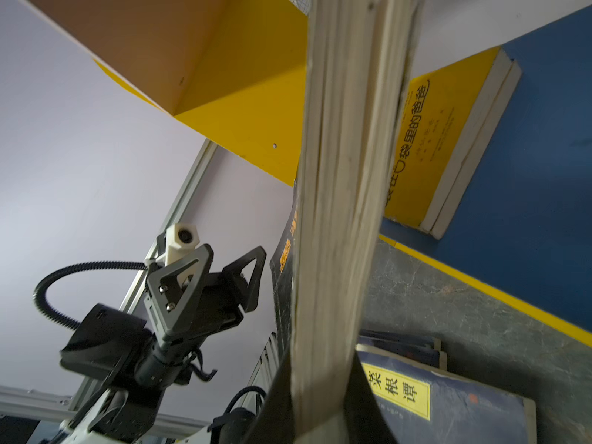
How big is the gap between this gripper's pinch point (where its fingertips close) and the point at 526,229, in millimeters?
147

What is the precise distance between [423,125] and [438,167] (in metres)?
0.055

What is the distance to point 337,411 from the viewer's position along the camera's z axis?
0.215ft

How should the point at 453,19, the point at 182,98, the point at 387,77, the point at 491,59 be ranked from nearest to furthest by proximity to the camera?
1. the point at 387,77
2. the point at 491,59
3. the point at 182,98
4. the point at 453,19

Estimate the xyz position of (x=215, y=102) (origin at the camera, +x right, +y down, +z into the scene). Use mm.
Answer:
(-101, -144, 325)

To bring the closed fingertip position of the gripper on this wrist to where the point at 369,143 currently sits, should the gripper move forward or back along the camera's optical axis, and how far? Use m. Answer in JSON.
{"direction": "back", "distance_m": 0.046}

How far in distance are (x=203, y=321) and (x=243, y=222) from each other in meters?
0.430

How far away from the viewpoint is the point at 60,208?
60.5 cm

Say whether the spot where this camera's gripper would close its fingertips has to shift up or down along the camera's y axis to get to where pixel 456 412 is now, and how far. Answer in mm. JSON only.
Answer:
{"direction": "down", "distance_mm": 120}

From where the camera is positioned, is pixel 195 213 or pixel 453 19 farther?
pixel 195 213

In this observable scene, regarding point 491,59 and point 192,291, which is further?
point 192,291

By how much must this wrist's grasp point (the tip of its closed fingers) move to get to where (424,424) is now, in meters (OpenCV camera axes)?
(0.125, 0.147, 0.155)

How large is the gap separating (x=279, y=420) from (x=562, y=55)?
26.7 cm

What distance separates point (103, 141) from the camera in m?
0.604

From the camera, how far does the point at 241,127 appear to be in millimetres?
337

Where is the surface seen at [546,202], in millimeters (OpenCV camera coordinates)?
(150, -11, 136)

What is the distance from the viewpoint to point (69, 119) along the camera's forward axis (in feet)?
1.917

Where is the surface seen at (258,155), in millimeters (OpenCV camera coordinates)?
(-49, -87, 350)

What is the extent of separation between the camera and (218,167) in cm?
66.8

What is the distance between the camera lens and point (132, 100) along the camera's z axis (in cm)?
60.4

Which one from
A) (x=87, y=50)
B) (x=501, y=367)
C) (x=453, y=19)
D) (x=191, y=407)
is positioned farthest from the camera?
(x=191, y=407)

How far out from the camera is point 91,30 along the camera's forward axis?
13.4 centimetres

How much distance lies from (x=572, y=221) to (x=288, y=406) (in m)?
0.167

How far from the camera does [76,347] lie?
0.297m

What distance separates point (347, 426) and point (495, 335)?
0.288 meters

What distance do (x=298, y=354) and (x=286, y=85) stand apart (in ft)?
1.141

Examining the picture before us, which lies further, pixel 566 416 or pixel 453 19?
pixel 453 19
